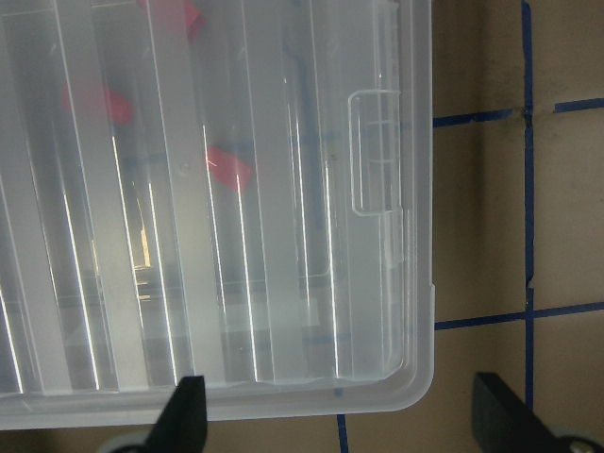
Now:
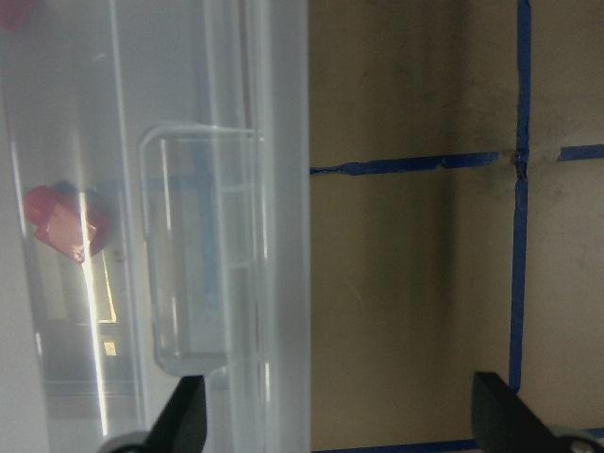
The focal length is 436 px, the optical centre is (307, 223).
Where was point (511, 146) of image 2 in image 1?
[520, 104]
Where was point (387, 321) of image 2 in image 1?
[439, 231]
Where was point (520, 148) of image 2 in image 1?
[527, 105]
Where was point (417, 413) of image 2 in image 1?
[462, 297]
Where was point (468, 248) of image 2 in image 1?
[494, 177]
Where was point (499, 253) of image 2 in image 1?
[515, 179]
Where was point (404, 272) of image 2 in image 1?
[450, 196]
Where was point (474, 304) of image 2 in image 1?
[499, 216]
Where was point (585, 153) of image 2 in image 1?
[571, 106]
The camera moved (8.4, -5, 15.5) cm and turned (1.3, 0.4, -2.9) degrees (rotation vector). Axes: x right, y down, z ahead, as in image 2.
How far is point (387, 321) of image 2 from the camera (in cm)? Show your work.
In image 1: (439, 231)
Lens distortion: small
Corrected for the turn = (439, 231) rotated by (-1.3, -0.4, 2.9) degrees = (435, 247)
Parallax in y = 247 - 321 = -74 px
Pixels from centre = 247 - 223 = 24 px
Depth = (focal length * move down - pixels from centre * move ahead) / parallax = (436 * (-5) - 24 * 15.5) / (-74) = (-2180 - 372) / (-74) = -2552 / (-74) = 34.5 cm
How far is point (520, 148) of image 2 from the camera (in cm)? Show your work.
In image 1: (527, 105)
Lens distortion: small
Corrected for the turn = (527, 105) rotated by (-1.3, -0.4, 2.9) degrees = (527, 127)
Parallax in y = 127 - 148 = -21 px
Pixels from centre = 127 - 223 = -96 px
Depth = (focal length * move down - pixels from centre * move ahead) / parallax = (436 * (-5) - (-96) * 15.5) / (-21) = (-2180 - (-1488)) / (-21) = -692 / (-21) = 33.0 cm
